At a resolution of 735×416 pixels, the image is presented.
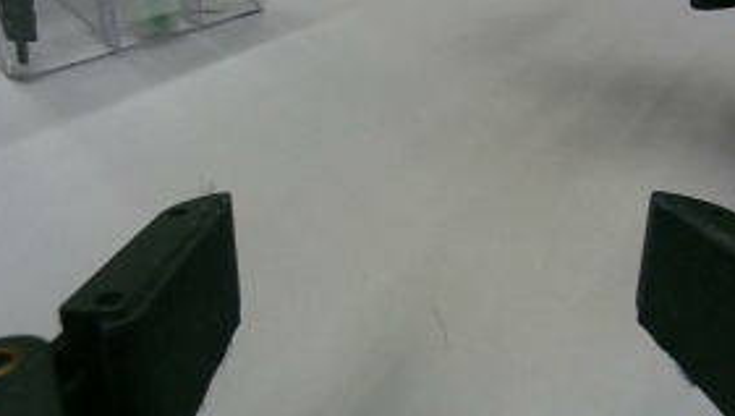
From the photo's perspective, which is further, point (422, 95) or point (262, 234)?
point (422, 95)

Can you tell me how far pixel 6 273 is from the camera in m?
0.17

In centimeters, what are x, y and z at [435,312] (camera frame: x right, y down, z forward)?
(2.2, 3.4, 18.6)

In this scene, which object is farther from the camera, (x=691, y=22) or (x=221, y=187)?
(x=691, y=22)

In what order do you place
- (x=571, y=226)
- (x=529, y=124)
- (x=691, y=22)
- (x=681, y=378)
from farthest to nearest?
(x=691, y=22), (x=529, y=124), (x=571, y=226), (x=681, y=378)

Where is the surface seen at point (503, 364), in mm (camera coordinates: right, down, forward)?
(43, 49, 177)

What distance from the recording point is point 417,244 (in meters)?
0.20

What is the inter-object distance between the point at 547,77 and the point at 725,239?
0.836ft

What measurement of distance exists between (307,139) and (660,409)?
0.523ft

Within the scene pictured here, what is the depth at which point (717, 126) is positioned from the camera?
0.30 m

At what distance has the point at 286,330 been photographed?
0.17 m

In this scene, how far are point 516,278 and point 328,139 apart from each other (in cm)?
9.5

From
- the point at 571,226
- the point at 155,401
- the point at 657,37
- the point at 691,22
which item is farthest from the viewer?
the point at 691,22

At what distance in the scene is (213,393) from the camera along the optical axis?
156 mm

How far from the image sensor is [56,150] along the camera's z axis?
0.21 meters

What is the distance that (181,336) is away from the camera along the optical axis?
3.13 inches

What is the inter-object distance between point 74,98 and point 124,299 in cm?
18.9

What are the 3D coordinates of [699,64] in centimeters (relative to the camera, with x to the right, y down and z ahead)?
(21.3, -9.2, 34.8)

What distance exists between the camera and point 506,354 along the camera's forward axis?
18.0cm

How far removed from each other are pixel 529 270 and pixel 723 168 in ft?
0.47

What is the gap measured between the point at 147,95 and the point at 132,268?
0.589ft

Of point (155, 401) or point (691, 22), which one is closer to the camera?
point (155, 401)

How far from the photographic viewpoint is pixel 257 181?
8.41 inches
